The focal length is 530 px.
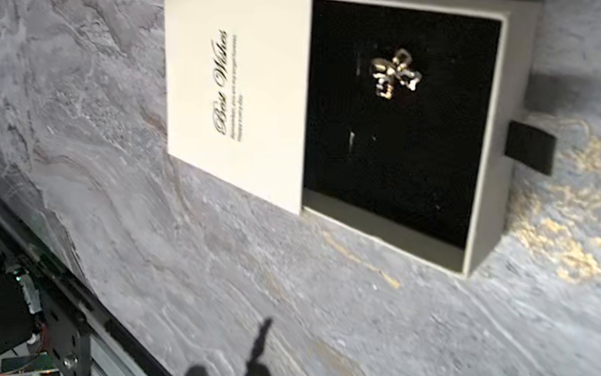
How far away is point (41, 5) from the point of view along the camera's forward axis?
1.176 feet

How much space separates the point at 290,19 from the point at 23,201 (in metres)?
0.41

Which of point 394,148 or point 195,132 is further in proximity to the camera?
point 195,132

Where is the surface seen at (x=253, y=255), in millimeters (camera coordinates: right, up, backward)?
(-26, -31, -279)

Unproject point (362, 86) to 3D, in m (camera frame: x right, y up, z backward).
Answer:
(0.020, 0.033, -0.182)

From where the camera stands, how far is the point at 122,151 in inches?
13.24

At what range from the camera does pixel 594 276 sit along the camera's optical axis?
7.02 inches

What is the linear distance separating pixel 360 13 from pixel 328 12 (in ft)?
0.04

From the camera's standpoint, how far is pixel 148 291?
361mm

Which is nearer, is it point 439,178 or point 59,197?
point 439,178

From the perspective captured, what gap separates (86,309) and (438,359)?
32.0 centimetres

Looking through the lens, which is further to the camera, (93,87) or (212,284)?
(93,87)

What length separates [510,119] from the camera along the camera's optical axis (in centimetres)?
16.1

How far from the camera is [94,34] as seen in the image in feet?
1.05

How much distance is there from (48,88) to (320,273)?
0.882 ft

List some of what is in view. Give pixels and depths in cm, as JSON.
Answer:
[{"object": "pulled-out drawer", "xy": [510, 62], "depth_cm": 14.7}, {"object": "box", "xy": [237, 77], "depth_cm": 19.7}]

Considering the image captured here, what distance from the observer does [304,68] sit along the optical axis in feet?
0.58

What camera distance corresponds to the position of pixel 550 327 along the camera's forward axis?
7.58 inches
